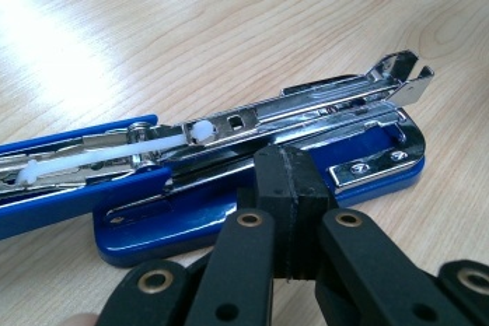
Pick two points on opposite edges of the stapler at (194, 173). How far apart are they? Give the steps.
Actual size ≈ 4.2 cm
Endpoints: (183, 123), (211, 242)
Size in the image = √((211 − 183)² + (242 − 123)²) = 122 px
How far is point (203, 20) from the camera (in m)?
0.196
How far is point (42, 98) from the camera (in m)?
0.152
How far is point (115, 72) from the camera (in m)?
0.165
